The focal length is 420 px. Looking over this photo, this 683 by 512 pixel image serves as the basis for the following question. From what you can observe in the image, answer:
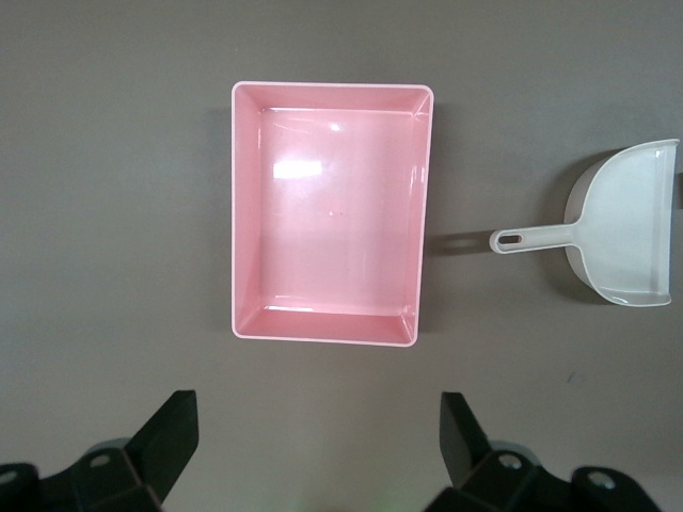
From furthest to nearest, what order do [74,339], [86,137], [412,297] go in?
[74,339]
[86,137]
[412,297]

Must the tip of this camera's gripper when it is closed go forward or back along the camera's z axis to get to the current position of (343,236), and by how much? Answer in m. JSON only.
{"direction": "forward", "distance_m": 0.452}

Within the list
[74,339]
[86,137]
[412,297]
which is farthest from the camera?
[74,339]

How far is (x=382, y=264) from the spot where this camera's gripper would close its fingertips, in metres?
0.464

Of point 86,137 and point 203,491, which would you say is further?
point 203,491

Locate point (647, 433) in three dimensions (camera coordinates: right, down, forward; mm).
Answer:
(474, 271, 643)

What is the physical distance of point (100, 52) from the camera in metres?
0.592

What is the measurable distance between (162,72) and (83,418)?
0.564m

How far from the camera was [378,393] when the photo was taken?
649 millimetres

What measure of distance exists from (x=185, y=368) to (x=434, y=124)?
534 millimetres

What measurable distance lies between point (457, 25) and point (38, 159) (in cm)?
64.2

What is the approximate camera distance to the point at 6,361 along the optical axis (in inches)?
26.12

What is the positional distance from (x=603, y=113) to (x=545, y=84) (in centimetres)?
9.2

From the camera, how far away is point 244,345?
646 millimetres

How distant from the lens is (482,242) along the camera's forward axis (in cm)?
61.0

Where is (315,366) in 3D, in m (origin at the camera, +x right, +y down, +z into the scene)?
(-0.046, 0.165, 0.646)

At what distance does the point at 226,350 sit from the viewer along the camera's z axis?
0.648 meters

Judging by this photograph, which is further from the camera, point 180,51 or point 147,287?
point 147,287

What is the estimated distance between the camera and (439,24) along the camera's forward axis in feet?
1.871

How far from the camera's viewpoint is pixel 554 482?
105 mm

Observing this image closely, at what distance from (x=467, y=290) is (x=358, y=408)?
25.2 centimetres

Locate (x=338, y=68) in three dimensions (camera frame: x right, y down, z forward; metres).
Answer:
(-0.009, -0.272, 0.583)

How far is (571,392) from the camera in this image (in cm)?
63.7

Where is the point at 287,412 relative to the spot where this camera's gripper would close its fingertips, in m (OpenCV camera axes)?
(-0.081, 0.180, 0.495)

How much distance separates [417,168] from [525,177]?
165mm

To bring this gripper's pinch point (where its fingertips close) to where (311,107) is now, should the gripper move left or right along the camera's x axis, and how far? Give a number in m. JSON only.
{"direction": "left", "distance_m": 0.037}

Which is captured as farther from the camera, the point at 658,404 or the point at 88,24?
the point at 658,404
